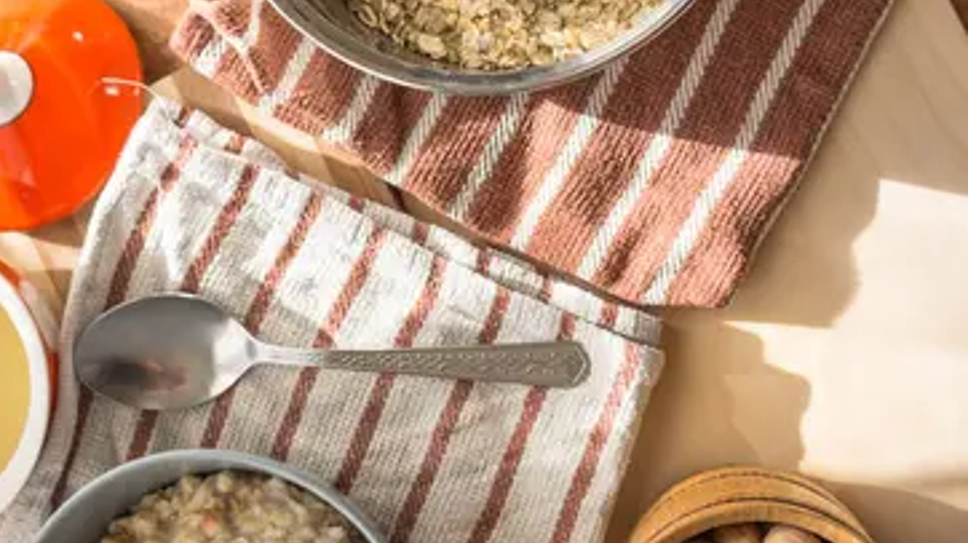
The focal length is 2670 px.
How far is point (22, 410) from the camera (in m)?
0.93
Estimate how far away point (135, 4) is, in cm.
96.0
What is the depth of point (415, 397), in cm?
93.2
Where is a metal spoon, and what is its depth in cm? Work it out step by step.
Pixel: (225, 354)
Opposite edges: (76, 349), (589, 365)
Span in the image = √((589 − 76)² + (365 − 349)²) = 513 px
Real span ≈ 17.8 cm
Distance from the camera = focal length × real span ÷ span in the image = 2670 × 17.8 ÷ 513 = 92.6 cm
